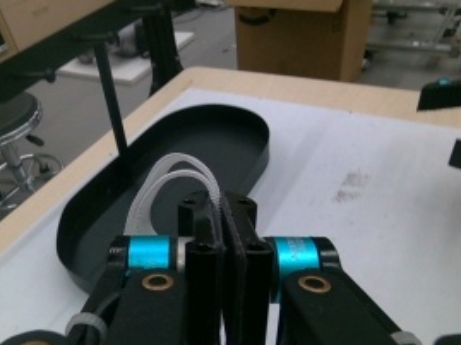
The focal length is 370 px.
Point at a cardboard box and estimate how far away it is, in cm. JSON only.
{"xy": [300, 36], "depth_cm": 155.7}
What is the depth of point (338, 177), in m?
0.399
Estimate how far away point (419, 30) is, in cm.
198.1
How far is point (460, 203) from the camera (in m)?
0.348
